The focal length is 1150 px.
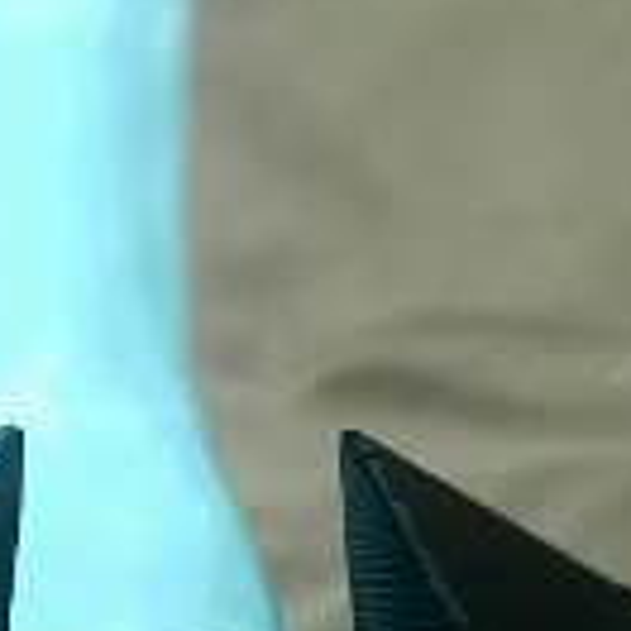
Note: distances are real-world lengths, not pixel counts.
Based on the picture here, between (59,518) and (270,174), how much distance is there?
0.124m

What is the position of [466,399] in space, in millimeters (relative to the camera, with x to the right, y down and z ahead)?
(42, 23, 327)

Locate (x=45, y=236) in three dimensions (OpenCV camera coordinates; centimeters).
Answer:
(-5.9, -1.7, 24.9)

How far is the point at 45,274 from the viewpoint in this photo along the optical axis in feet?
0.842

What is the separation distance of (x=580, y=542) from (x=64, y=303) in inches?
8.27

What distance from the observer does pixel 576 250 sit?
0.298 meters

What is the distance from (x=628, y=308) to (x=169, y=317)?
126mm

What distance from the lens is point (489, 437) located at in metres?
0.342

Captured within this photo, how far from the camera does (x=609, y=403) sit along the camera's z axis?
1.131 feet

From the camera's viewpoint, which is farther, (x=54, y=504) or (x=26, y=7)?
(x=54, y=504)

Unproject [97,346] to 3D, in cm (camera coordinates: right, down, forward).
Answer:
(-5.3, 0.8, 27.5)

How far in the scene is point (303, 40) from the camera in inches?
9.37

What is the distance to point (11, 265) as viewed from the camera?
252 mm

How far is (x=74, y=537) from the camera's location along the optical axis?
327 millimetres

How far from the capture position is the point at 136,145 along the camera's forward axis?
240 millimetres

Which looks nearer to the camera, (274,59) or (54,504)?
(274,59)

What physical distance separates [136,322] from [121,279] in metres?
0.014

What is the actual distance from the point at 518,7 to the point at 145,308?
0.353 feet

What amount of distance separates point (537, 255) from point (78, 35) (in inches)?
5.26

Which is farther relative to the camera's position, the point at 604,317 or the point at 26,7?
the point at 604,317

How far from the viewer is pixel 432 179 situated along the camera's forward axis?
0.890 feet
